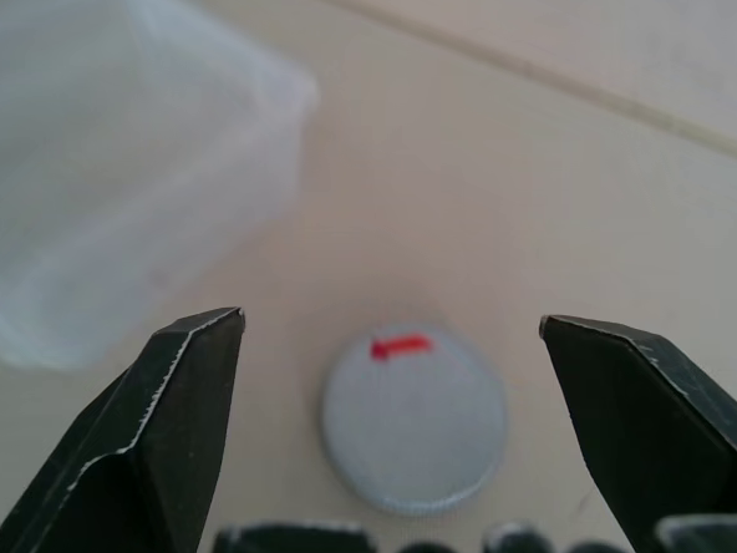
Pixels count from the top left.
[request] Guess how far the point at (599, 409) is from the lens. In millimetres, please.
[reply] Close to 82 mm.
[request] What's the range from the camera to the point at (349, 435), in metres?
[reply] Somewhere near 0.145 m.
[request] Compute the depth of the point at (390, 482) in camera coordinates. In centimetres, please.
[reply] Roughly 13.8 cm from the viewpoint.
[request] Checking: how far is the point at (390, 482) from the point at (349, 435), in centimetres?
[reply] Roughly 1.8 cm in a straight line.
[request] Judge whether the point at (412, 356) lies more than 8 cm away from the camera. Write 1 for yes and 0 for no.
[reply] 1
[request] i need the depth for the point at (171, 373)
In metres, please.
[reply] I'd say 0.066 m.
